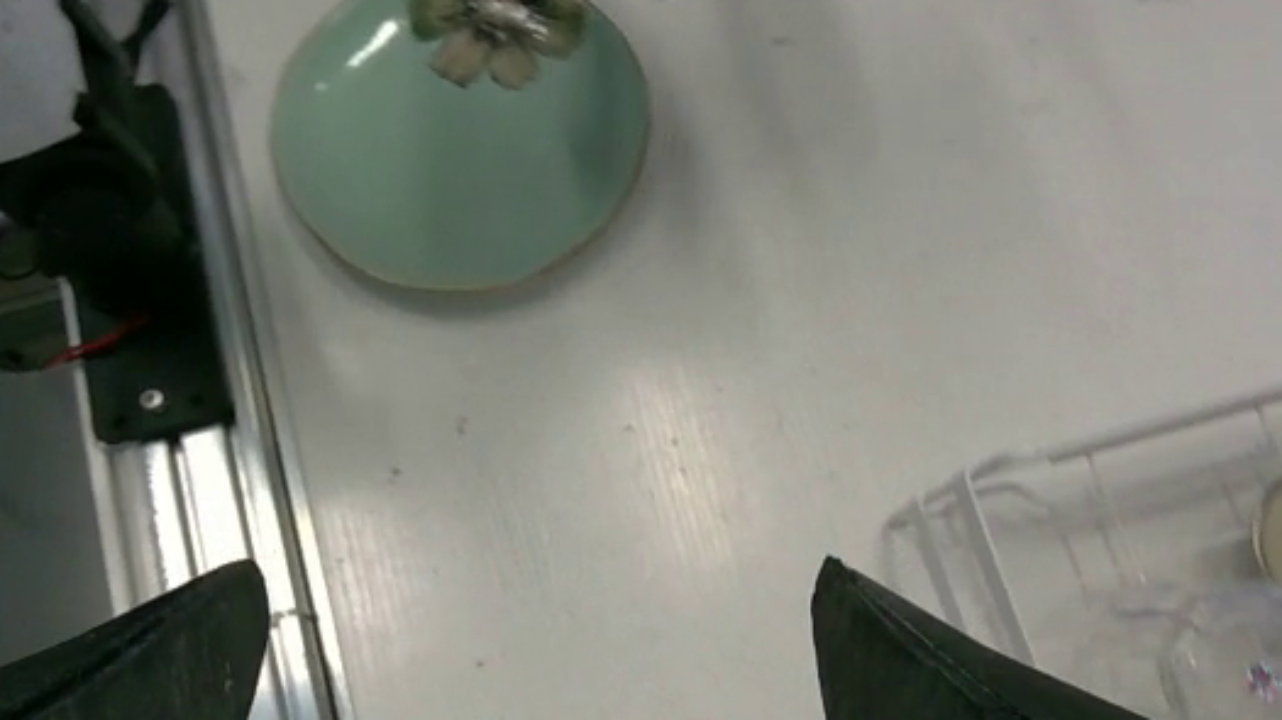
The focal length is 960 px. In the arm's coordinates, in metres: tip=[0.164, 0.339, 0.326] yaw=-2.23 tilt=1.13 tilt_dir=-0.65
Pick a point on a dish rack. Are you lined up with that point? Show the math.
Dish rack: pixel (1019, 550)
Spot straight below the gripper: (583, 674)
Error right in the picture ≈ 0.213 m
Error up in the picture ≈ 0.059 m
Picture right, in the arm's axes = (cos(yaw), sin(yaw)) = (cos(-2.23), sin(-2.23)) = (-0.612, -0.790)
Picture up, in the arm's axes = (-sin(yaw), cos(yaw)) = (0.790, -0.612)
Move = error right × picture right + error up × picture up = 0.213 × (-0.612, -0.790) + 0.059 × (0.790, -0.612) = (-0.084, -0.204) m
Goal = tip + move = (0.164, 0.339) + (-0.084, -0.204) = (0.080, 0.135) m
Distance to move = √((-0.084)² + (-0.204)²) = 0.221 m
Lined up (within 0.02 m)? 0.221 ≥ 0.02, so no
